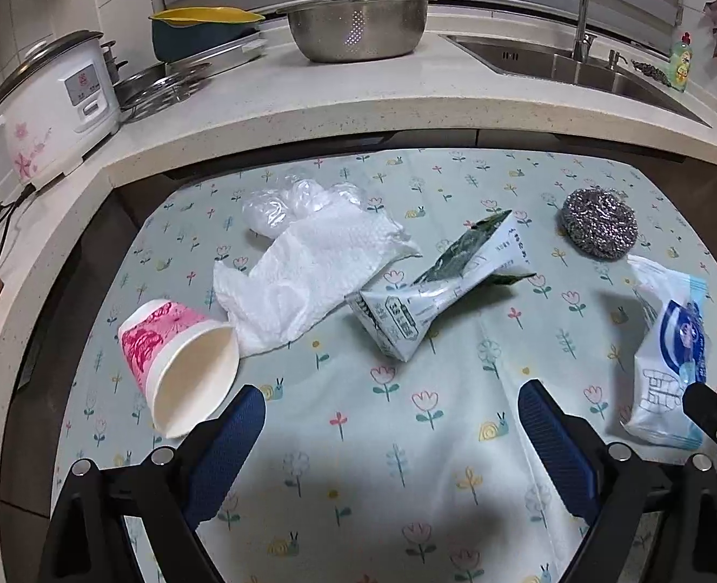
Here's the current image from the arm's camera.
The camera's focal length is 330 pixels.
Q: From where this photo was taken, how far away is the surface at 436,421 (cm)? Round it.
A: about 18 centimeters
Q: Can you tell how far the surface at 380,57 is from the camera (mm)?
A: about 435 millimeters
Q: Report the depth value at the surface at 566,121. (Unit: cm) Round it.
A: about 31 centimeters
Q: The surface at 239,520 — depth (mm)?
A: about 150 millimeters
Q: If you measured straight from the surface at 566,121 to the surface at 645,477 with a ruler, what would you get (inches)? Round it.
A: about 16 inches
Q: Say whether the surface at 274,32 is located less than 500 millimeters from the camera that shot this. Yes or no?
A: no
